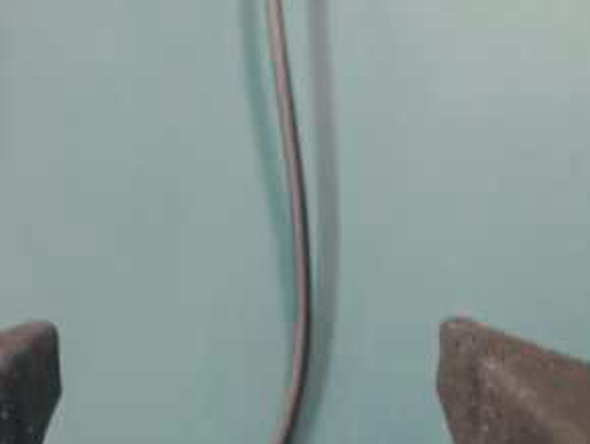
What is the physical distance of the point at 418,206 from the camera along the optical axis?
29.4 centimetres

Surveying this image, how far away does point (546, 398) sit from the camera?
112 millimetres

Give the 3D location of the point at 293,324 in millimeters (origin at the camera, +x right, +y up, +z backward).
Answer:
(0, -22, -281)

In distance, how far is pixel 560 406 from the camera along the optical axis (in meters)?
0.110

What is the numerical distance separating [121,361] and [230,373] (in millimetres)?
24

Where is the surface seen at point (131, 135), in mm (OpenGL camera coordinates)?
(-38, 20, -311)

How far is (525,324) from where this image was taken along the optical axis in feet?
0.900

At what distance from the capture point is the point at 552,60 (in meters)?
0.314

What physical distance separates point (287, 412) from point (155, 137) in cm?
7.8

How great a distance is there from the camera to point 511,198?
0.293 meters

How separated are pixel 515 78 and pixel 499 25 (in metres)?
0.016

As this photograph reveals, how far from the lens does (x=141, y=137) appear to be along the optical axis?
31.0cm

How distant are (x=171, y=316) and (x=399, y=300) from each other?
0.049 metres

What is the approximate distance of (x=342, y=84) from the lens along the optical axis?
0.314 m

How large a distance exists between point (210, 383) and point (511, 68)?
10.4cm

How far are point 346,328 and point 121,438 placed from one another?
2.07 inches

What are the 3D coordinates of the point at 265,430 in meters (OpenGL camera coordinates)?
(-0.006, -0.042, -0.267)

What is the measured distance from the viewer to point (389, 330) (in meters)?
0.278
